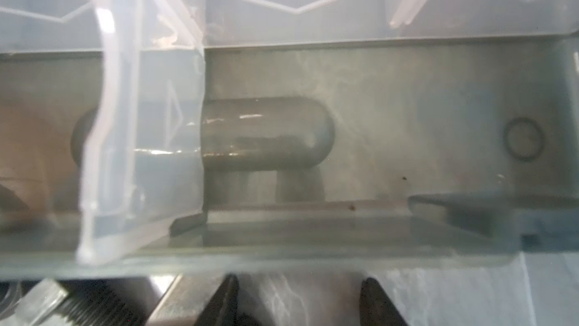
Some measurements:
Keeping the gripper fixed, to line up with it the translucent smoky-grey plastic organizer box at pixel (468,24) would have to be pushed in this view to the left.
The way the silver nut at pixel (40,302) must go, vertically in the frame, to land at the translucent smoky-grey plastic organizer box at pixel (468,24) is up.
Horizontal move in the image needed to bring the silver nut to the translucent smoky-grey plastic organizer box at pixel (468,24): right.
